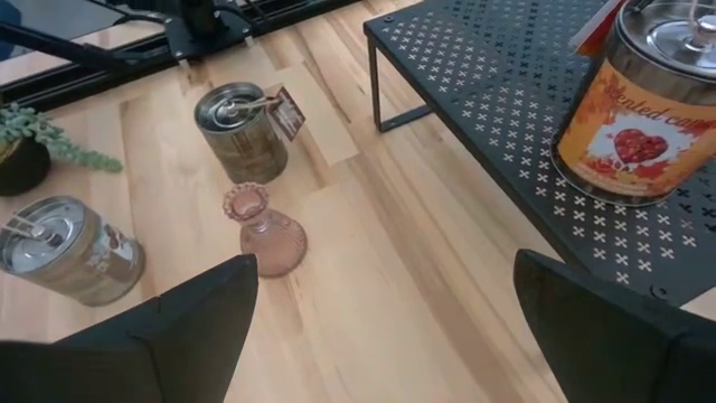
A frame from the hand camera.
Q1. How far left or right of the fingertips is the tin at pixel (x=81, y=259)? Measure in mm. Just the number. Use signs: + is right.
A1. -248

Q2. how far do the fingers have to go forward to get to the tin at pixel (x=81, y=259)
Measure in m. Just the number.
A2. 0.18

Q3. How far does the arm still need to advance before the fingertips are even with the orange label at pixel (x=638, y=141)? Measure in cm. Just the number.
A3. 9

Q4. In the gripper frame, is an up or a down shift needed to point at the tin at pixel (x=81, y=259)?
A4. down

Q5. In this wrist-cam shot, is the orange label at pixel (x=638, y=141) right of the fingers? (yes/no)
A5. yes

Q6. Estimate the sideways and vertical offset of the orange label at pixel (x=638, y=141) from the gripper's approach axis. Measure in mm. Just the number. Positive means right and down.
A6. [133, -21]

